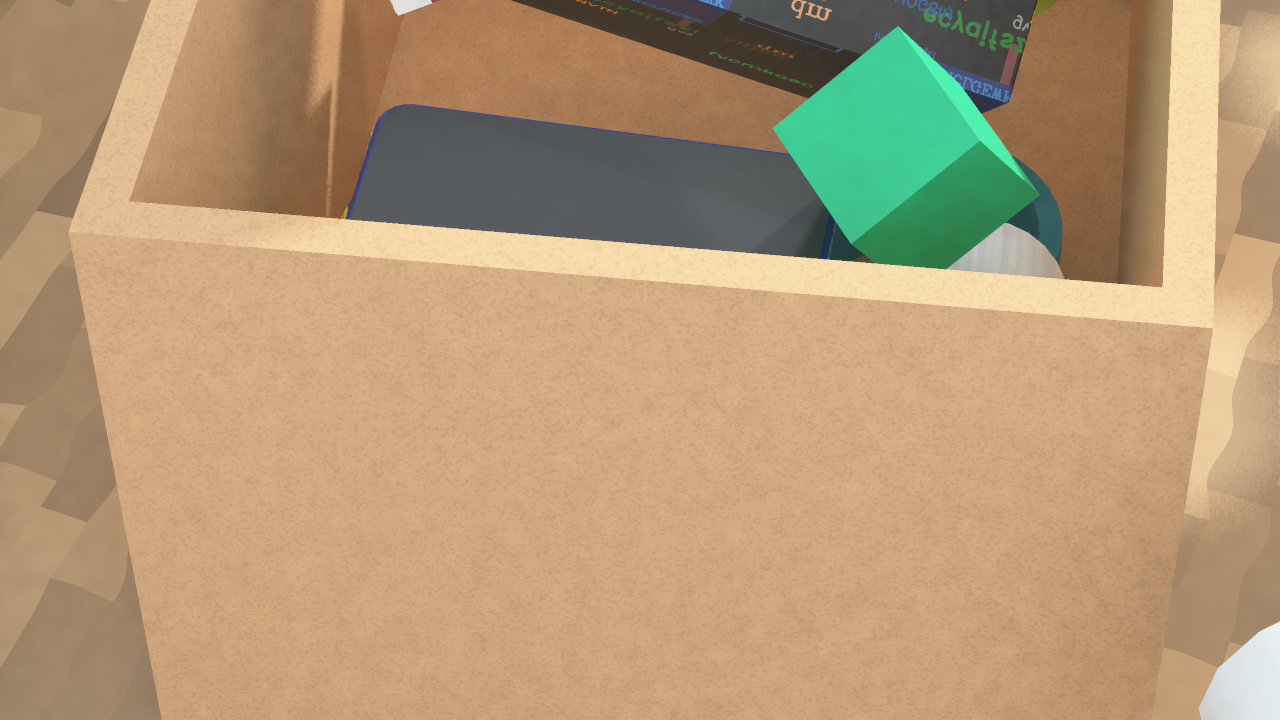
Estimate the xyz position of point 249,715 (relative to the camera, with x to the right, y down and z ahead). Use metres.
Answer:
(-0.120, 0.109, 1.036)

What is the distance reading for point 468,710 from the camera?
1019 mm

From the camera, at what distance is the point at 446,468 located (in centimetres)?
93.9

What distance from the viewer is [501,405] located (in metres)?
0.917

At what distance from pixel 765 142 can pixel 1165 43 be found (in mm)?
278

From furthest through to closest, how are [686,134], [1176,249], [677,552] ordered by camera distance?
[686,134]
[677,552]
[1176,249]

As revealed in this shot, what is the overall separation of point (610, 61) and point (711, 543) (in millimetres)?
354

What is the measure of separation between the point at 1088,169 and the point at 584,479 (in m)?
0.348

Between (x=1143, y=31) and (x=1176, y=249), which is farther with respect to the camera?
(x=1143, y=31)

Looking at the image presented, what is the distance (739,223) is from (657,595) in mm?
115

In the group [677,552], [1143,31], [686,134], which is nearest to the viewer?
[677,552]

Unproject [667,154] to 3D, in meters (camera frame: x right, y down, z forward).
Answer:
(0.008, -0.062, 1.015)

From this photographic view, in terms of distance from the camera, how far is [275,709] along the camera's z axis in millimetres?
1032

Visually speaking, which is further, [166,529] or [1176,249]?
[166,529]

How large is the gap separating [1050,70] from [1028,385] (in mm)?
390

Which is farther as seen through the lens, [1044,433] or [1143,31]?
[1143,31]

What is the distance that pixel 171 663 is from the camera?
3.352ft

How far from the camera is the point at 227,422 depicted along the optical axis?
3.076 ft

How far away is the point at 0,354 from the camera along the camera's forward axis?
1.164m

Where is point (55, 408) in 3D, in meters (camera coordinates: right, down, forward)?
(-0.199, 0.016, 1.147)

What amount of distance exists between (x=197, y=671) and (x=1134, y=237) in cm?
32.3

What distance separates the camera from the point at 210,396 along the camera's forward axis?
3.053ft

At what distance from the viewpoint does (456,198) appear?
1.007 m
